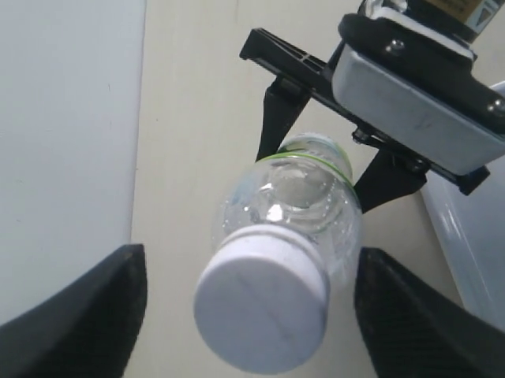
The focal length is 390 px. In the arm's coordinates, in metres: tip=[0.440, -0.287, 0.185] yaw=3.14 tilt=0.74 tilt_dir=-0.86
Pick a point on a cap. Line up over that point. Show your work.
Cap: at (260, 311)
Where the gripper would land: (256, 275)
Gap right in the image ≈ 0.010 m
Gap up in the image ≈ -0.008 m
Image right, in the arm's axes = (cos(yaw), sin(yaw)) = (cos(3.14), sin(3.14)) = (-1.000, 0.002)
Image up, in the arm's axes = (-sin(yaw), cos(yaw)) = (-0.002, -1.000)
Move = gap right · image right + gap up · image up = 0.010 · (-1.000, 0.002) + (-0.008) · (-0.002, -1.000) = (-0.010, 0.008) m
Goal = tip + move = (0.440, -0.287) + (-0.010, 0.008) = (0.430, -0.279) m
Distance to move = √((-0.010)² + 0.008²) = 0.013 m
Lined up before moving (within 0.02 m)? 0.013 < 0.02, so yes
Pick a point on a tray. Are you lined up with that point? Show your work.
Tray: at (473, 236)
Where the gripper would land: (256, 275)
Gap right in the image ≈ 0.054 m
Gap up in the image ≈ 0.014 m
Image right, in the arm's axes = (cos(yaw), sin(yaw)) = (cos(3.14), sin(3.14)) = (-1.000, 0.002)
Image up, in the arm's axes = (-sin(yaw), cos(yaw)) = (-0.002, -1.000)
Move = gap right · image right + gap up · image up = 0.054 · (-1.000, 0.002) + 0.014 · (-0.002, -1.000) = (-0.054, -0.014) m
Goal = tip + move = (0.440, -0.287) + (-0.054, -0.014) = (0.386, -0.301) m
Distance to move = √((-0.054)² + (-0.014)²) = 0.056 m
Lined up (within 0.02 m)? 0.056 ≥ 0.02, so no
